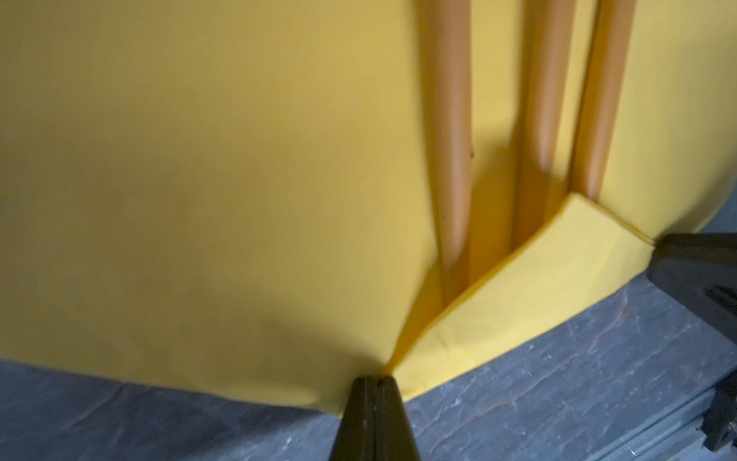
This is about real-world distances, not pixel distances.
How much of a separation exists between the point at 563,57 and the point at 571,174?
0.105ft

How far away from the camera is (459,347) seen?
99 mm

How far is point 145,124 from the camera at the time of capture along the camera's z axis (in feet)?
0.18

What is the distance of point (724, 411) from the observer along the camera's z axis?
22.2 centimetres

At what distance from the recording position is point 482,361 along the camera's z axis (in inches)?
4.26

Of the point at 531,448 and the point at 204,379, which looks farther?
the point at 531,448

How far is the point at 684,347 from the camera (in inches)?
6.69

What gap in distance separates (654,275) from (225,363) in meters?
0.15

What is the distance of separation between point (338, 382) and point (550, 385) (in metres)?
0.10

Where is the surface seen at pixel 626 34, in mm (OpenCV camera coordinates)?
(62, -44, 72)

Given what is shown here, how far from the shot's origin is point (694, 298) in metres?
0.11

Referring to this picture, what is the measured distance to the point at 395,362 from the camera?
9.5 centimetres

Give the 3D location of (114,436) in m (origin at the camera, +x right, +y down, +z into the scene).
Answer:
(-0.061, 0.046, 0.079)

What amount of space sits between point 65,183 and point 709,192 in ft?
0.63

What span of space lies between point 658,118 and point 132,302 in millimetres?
144

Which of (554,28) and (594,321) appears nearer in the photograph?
(554,28)

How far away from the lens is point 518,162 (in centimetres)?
8.1

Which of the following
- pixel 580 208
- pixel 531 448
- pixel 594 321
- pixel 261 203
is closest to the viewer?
pixel 261 203

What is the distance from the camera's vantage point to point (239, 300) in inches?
2.88

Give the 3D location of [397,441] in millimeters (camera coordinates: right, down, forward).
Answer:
(6, 43, 70)

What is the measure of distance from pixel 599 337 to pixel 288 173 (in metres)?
0.15

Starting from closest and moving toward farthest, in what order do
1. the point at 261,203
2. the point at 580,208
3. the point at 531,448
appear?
the point at 261,203 → the point at 580,208 → the point at 531,448

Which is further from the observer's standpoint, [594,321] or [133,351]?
[594,321]
